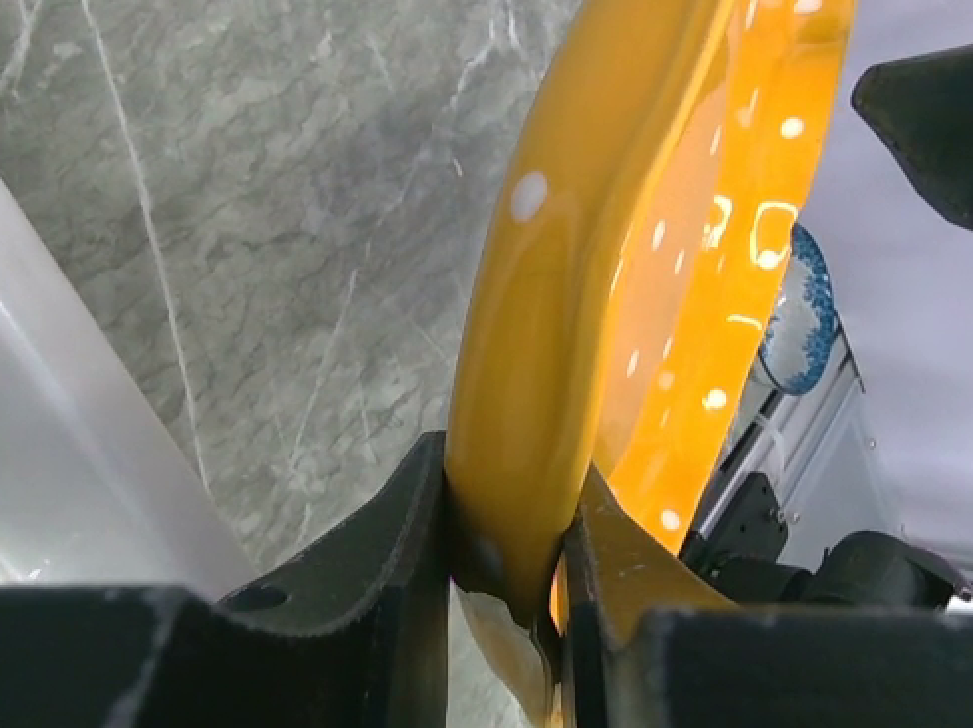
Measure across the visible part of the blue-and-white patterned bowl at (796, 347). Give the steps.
True span ≈ 10.5 cm
Opposite edges: (784, 390), (821, 255)
Span in the image = √((821 - 784)² + (390 - 255)²) = 140 px
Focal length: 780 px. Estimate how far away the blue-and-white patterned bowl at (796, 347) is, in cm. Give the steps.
Distance from the camera = focal length × true span / span in the image = 780 × 10.5 / 140 = 58.5 cm
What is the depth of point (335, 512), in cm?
34.3
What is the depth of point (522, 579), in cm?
11.7
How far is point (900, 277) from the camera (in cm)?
64.3
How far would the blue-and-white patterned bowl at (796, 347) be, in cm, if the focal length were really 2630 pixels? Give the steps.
Distance from the camera = focal length × true span / span in the image = 2630 × 10.5 / 140 = 197.2 cm
